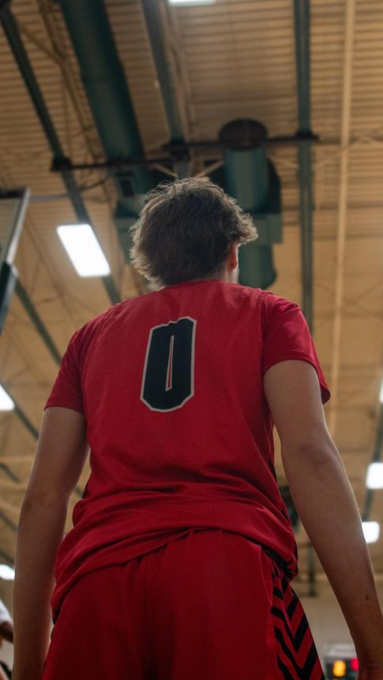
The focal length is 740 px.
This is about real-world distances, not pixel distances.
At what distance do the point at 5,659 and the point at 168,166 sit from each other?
58.8 ft

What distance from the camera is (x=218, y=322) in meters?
1.69

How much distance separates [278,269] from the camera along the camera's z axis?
11.6 meters

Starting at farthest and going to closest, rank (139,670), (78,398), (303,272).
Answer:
(303,272) > (78,398) > (139,670)

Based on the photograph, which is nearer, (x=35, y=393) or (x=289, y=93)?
(x=289, y=93)

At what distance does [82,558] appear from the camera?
1.42 m

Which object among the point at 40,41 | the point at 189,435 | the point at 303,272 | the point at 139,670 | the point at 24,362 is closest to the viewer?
the point at 139,670

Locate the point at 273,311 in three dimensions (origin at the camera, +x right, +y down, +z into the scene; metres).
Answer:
(0.19, -0.07, 1.73)

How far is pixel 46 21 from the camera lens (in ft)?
26.5

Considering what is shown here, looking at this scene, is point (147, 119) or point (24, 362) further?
point (24, 362)

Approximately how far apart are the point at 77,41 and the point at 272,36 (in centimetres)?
240

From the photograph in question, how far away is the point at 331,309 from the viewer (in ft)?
41.1

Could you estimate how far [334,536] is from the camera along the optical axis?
1.41 meters

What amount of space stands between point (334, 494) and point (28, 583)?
69 centimetres

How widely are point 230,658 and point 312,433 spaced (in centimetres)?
49

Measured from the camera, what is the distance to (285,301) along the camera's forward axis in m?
1.75

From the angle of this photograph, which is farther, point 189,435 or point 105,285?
point 105,285

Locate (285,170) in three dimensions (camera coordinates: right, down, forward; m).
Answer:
(1.25, -2.25, 9.79)

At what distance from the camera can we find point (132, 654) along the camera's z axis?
1.27 meters

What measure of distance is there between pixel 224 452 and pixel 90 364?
0.46 meters

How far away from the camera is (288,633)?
4.31 feet

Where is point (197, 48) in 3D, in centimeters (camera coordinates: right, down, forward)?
(6, -338, 854)

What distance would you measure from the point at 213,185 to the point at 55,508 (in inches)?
36.6
